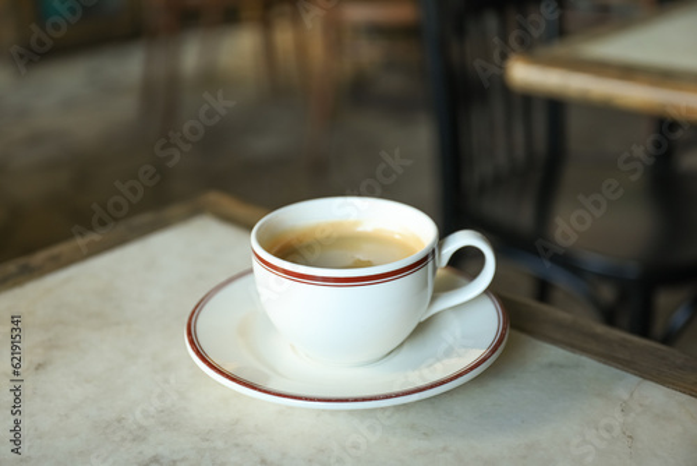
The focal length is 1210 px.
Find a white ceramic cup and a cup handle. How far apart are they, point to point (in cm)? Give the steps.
White ceramic cup: at (357, 292), depth: about 53.7 cm
Cup handle: at (473, 285), depth: about 58.1 cm
Gap across the image: about 5.6 cm
Depth gap = 58.1 - 53.7 = 4.4 cm
Total distance = sqrt(gap across the image^2 + depth gap^2) = sqrt(5.6^2 + 4.4^2) = 7.1 cm
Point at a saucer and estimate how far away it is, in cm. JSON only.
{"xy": [322, 385], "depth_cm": 54.4}
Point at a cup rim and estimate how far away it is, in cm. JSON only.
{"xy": [343, 272], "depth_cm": 53.5}
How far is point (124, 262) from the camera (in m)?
0.711
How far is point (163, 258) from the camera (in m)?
0.717
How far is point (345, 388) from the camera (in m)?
0.541
